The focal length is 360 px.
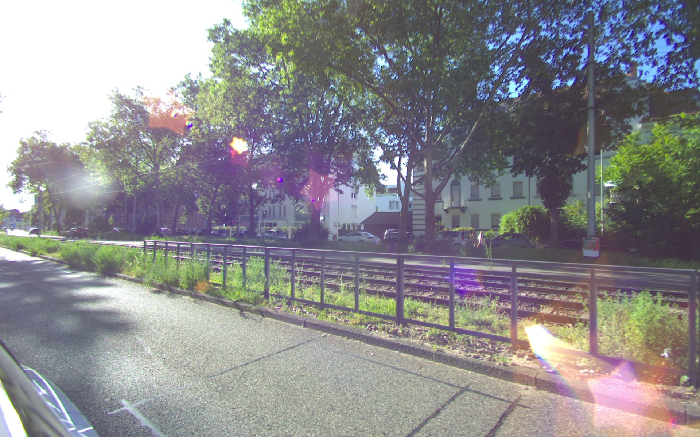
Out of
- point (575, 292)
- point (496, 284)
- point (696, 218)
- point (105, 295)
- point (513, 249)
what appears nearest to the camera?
point (105, 295)

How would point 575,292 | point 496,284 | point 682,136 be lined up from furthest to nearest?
point 682,136 → point 496,284 → point 575,292

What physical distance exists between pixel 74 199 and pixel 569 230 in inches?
3181

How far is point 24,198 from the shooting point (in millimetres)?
75798

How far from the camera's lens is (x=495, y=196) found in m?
39.7

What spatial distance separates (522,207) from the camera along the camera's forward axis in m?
37.7

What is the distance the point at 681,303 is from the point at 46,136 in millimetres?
100385

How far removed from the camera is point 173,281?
831cm

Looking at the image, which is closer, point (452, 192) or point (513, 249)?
point (513, 249)

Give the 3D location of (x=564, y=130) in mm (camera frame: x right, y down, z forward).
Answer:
(13589, -5212, 22418)

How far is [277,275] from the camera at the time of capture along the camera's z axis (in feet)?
30.4

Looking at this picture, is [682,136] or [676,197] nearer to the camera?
[676,197]

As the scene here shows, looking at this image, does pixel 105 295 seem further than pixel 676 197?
No

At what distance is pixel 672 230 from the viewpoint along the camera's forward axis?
15.7 m

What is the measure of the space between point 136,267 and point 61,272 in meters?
4.42

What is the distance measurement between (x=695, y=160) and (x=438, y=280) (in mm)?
32336

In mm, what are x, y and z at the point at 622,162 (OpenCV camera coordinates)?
(21948, -4193, 28777)

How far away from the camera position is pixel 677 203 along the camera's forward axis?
15.9 m

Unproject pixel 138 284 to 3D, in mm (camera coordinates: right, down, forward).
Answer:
(-5269, 1689, 9310)

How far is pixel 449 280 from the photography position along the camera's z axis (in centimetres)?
1159

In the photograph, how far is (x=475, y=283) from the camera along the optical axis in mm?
9918

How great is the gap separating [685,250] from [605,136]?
828 cm

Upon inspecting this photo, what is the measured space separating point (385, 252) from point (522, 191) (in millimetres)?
21329
